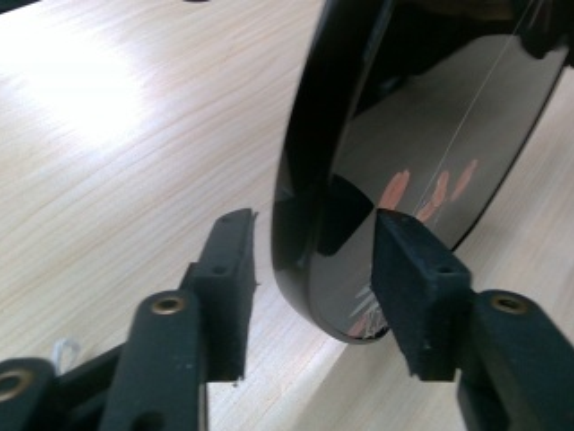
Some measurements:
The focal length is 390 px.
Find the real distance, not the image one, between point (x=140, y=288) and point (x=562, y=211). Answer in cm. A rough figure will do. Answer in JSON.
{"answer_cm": 27}

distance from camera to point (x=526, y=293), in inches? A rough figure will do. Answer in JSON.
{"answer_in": 9}

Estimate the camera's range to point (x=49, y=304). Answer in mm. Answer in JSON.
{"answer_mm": 197}

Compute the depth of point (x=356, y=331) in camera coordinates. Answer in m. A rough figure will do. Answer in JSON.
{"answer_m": 0.16}

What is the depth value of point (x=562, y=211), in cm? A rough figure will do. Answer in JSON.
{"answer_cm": 26}

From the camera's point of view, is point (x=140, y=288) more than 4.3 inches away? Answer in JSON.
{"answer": true}

